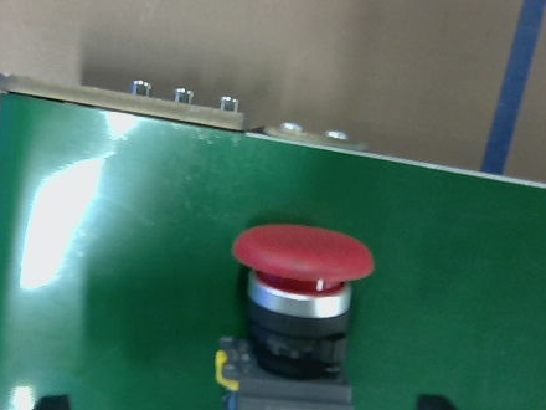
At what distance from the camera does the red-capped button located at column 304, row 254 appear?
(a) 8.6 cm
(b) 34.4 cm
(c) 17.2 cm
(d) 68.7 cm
(c)
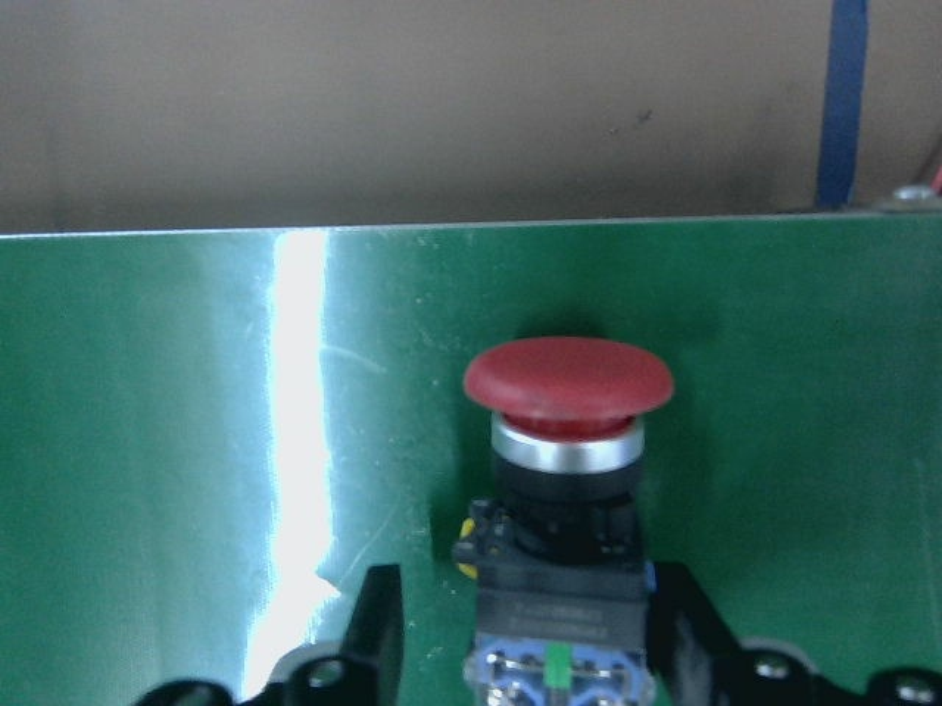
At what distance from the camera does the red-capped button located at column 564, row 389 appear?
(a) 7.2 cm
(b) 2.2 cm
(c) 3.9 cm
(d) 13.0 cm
(d)
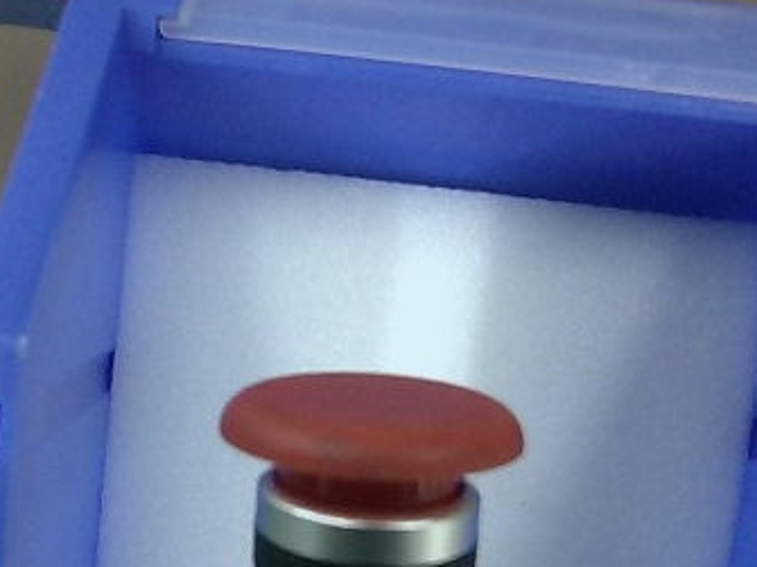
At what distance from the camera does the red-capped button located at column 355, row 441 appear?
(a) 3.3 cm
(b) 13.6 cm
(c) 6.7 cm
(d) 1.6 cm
(b)
